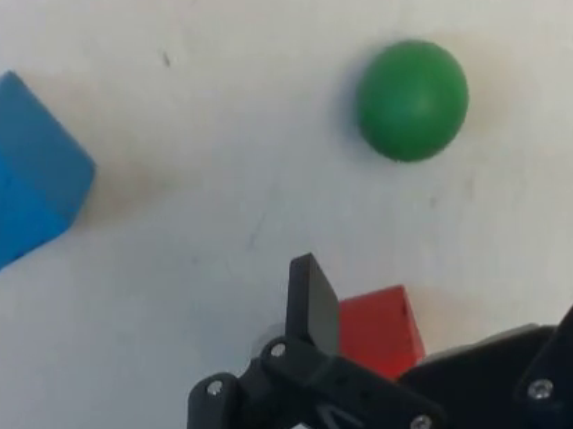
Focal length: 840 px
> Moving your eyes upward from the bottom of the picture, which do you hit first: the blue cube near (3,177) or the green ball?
the blue cube
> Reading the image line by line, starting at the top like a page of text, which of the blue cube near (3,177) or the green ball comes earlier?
the green ball
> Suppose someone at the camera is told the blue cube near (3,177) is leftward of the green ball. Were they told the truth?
yes
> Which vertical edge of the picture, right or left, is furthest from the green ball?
left
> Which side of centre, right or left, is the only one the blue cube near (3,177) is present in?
left
